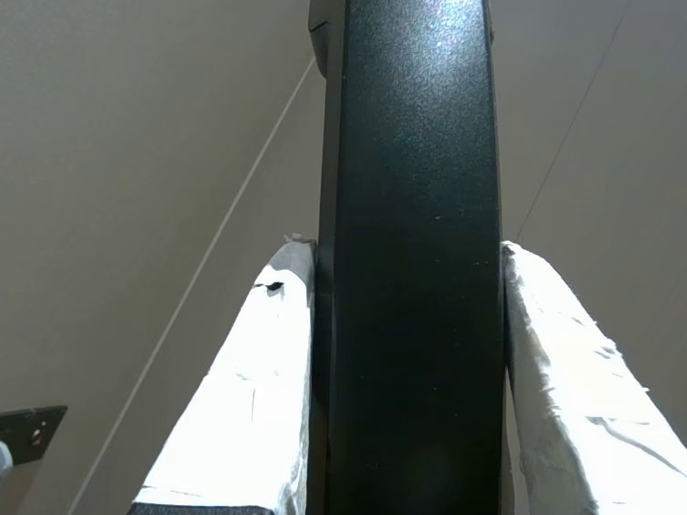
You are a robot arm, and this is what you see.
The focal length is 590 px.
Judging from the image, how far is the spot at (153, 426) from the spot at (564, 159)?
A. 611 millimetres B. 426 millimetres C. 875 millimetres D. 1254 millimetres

C.

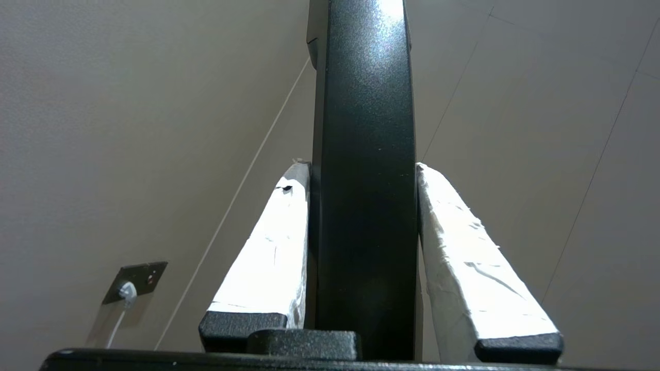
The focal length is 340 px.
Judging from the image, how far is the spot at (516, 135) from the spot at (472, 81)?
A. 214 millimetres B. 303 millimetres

A.

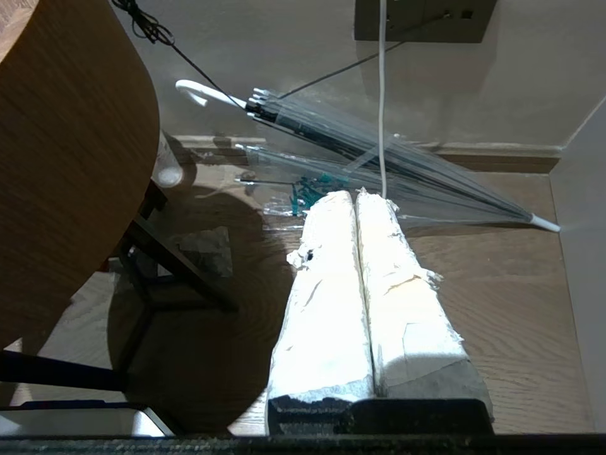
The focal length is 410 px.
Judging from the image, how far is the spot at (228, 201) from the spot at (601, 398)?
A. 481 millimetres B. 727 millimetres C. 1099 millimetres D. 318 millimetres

B.

